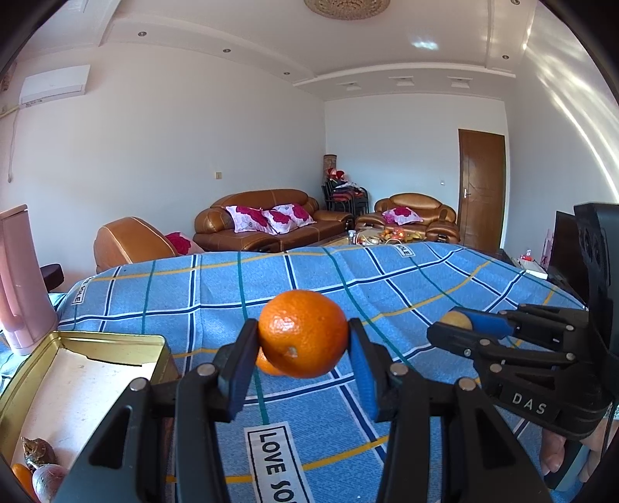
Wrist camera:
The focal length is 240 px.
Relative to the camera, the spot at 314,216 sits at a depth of 3.45 m.
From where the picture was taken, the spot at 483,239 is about 3.23 m away.
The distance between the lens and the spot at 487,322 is 0.13 m.
